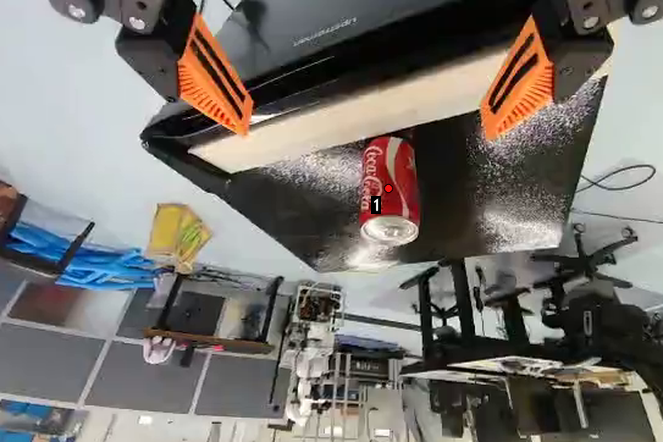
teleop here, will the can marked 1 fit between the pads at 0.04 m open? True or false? False
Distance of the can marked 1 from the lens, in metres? 0.274 m
